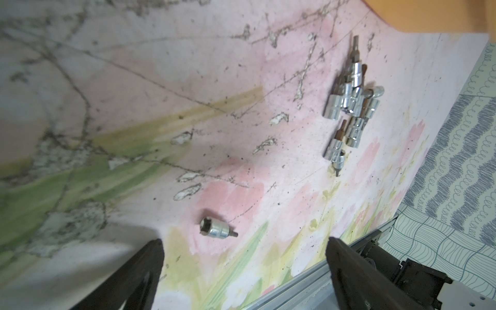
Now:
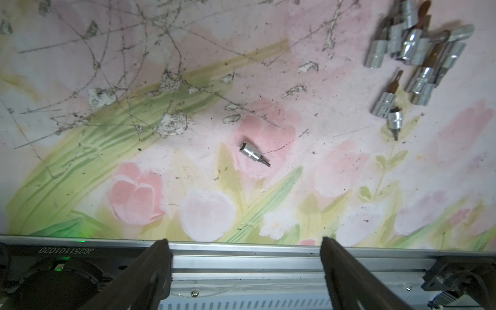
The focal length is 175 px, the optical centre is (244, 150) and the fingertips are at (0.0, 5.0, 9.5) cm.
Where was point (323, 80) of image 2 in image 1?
[291, 131]
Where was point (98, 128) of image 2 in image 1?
out of view
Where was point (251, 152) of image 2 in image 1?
[219, 229]
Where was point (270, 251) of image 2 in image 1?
out of view
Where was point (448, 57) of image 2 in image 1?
[369, 109]
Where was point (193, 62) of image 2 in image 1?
[118, 116]
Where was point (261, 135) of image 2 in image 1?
[227, 201]
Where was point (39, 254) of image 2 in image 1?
out of view
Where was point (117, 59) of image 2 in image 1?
out of view
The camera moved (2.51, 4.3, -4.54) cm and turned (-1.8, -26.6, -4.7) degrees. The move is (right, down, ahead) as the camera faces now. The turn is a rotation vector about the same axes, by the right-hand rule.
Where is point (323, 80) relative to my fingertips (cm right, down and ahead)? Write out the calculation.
Match in image 1: (291, 131)
Lens distortion: small
Without the rotation = (291, 131) rotated by (1.8, 26.6, 4.7) degrees = (402, 128)
Disparity in x = 402 - 323 = 79 px
Pixels from centre = 402 - 244 = 158 px
Depth = (focal length * move right - pixels from centre * move ahead) / disparity = (175 * 2.51 - 158 * (-4.54)) / 79 = (439.25 - (-717.32)) / 79 = 1156.57 / 79 = 14.6 cm
Right of the camera ≈ 6.6 cm
Down from the camera ≈ -5.5 cm
Offset = (right, down, depth) - fingertips = (6.6, -5.5, 14.6) - (0.0, 5.0, 9.5) = (6.6, -10.5, 5.1) cm
Is that point where the fingertips would close? no
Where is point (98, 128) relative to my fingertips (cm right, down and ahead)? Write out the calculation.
Match in image 1: out of view, so can't triangulate
Depth by eye ≈ 13.7 cm
Right of the camera = (x - centre x) * depth / focal length = (98 - 244) * 13.7 / 175 = -11.4 cm
Down from the camera = (y - centre y) * depth / focal length = (128 - 150) * 13.7 / 175 = -1.7 cm
Offset = (right, down, depth) - fingertips = (-11.4, -1.7, 13.7) - (0.0, 5.0, 9.5) = (-11.4, -6.7, 4.2) cm
Is that point where the fingertips would close? no
